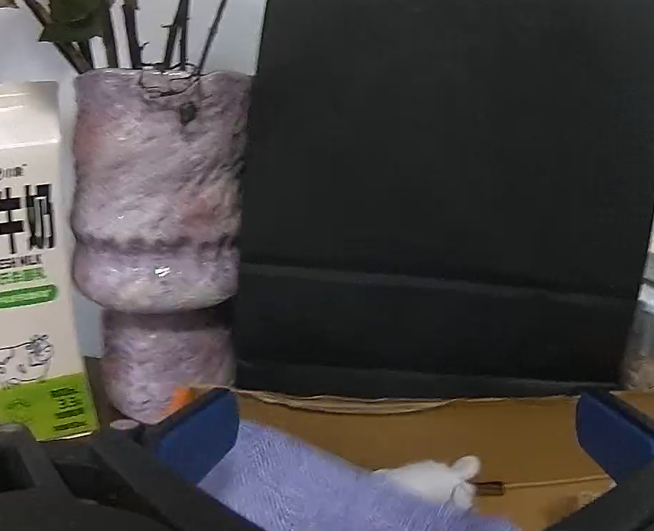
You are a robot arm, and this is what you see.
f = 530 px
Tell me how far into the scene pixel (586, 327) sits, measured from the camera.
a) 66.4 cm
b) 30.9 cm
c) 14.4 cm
b
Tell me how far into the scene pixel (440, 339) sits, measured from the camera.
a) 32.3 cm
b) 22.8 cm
a
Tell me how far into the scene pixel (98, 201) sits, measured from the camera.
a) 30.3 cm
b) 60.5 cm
a
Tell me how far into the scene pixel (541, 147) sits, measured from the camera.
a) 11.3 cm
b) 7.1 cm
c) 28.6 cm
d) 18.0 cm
c
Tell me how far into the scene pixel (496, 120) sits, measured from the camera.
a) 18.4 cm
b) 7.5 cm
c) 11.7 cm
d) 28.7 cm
d
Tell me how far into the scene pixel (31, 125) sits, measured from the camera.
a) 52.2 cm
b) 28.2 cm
b
